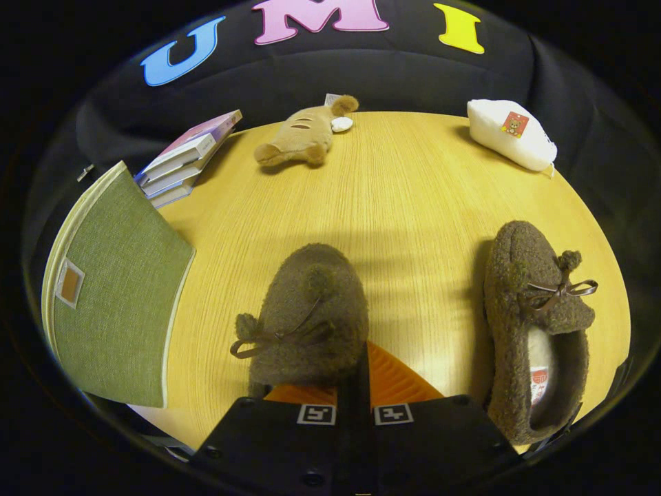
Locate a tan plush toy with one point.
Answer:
[302,136]

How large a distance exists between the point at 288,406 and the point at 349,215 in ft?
0.77

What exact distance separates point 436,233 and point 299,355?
0.652 ft

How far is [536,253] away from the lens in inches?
4.85

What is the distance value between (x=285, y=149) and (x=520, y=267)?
13.52 inches

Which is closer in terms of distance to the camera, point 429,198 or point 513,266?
point 513,266

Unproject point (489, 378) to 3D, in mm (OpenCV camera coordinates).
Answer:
(131, 127, 123)

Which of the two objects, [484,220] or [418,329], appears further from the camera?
[484,220]

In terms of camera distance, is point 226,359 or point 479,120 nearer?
point 226,359

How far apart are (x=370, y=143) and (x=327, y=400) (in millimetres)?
423

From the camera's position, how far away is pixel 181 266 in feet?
0.81

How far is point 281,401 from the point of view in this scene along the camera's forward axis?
68 mm

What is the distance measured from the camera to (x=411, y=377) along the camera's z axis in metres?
0.09

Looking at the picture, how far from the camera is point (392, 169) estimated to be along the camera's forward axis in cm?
30.9

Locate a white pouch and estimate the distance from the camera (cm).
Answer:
(510, 134), 22.6 cm

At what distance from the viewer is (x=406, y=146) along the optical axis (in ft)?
1.14

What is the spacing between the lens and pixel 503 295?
0.406 feet

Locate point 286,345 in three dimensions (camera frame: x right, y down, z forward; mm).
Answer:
(-25, 58, 108)

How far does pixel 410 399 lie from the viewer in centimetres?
7.1
